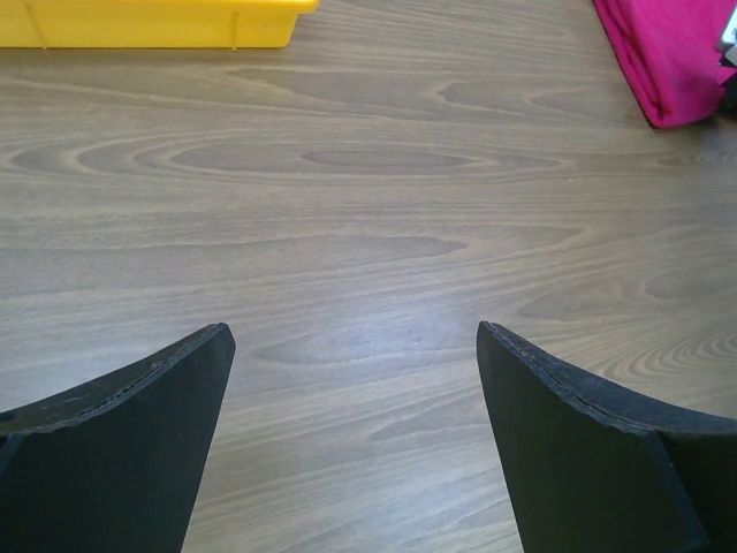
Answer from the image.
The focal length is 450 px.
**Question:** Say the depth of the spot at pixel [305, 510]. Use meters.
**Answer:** Roughly 0.280 m.

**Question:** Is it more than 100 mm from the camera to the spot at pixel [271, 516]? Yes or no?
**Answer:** Yes.

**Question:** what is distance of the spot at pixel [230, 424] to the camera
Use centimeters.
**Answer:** Roughly 28.0 cm.

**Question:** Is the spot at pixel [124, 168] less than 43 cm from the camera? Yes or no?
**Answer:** Yes.

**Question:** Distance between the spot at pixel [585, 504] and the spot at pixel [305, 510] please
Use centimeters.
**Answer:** Roughly 24.1 cm.

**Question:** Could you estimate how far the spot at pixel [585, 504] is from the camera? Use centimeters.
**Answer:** Roughly 7.8 cm.

